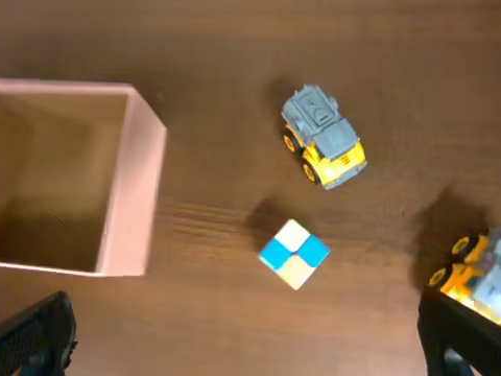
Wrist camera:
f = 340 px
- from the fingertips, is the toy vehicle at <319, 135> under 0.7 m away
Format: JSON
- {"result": true}
